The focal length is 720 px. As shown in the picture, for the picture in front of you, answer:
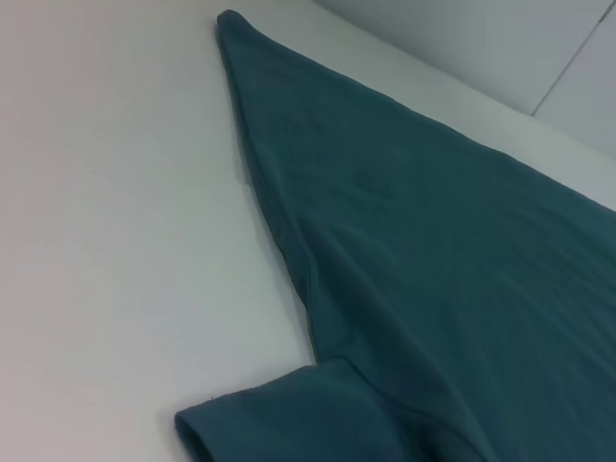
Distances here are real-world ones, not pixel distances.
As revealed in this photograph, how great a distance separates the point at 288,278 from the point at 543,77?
0.80m

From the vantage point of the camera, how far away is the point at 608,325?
49.7cm

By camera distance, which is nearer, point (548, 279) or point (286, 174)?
point (286, 174)

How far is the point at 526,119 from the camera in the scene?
1003 mm

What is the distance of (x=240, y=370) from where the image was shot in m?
0.27

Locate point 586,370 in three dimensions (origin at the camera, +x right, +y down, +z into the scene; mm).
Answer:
(159, 80, 417)

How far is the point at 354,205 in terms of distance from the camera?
44.3 centimetres

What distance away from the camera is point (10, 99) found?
342mm

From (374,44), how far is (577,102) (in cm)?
34.1

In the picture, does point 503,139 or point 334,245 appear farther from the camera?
point 503,139

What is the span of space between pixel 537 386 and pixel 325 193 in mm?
160

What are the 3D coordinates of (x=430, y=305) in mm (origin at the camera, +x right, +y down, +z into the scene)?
(65, 39, 383)

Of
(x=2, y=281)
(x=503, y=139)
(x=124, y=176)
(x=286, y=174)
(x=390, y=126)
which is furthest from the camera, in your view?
(x=503, y=139)

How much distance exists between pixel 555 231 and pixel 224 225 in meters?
0.37

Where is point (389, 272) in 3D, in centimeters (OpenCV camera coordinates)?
(4.4, 2.2, 38.9)

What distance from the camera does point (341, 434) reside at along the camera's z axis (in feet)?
0.87

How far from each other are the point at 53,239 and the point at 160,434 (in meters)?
0.09

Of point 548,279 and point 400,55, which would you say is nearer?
point 548,279

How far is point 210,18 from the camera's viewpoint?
62.2 centimetres

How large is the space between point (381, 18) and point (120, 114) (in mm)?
630

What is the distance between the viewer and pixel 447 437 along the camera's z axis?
0.917ft

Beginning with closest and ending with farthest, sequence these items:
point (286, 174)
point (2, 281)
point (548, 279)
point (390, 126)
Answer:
point (2, 281)
point (286, 174)
point (548, 279)
point (390, 126)

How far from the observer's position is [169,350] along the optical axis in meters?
0.26
